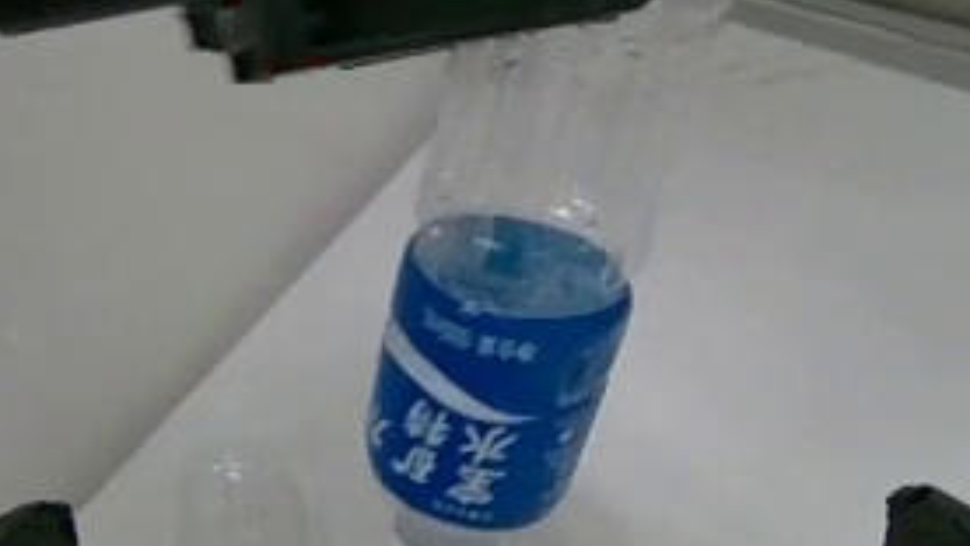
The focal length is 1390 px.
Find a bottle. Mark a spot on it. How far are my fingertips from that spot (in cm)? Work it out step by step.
Where the fingertips would meet: pixel (480, 525), depth ≈ 14.9 cm
Bottle: pixel (558, 127), depth ≈ 32.2 cm
Ahead = object depth − fingertip depth = 32.2 − 14.9 = 17.3 cm
Right of the fingertips ≈ 1.2 cm
Down from the fingertips ≈ -7.0 cm
Straight-line distance = √(ahead² + right² + down²) = √(17.3² + 1.2² + (-7.0)²) = 18.7 cm
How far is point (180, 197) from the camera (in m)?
0.832
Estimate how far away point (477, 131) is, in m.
0.329
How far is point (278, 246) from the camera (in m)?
0.879
